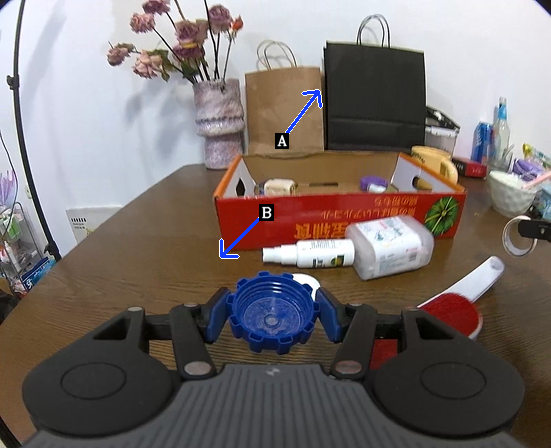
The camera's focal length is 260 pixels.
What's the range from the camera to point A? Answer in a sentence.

The distance from the camera to point A is 56.8 cm.

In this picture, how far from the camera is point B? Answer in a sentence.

The z-distance from the camera to point B is 29.9 cm.

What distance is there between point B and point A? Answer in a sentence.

The segment joining point B and point A has a length of 49.2 cm.

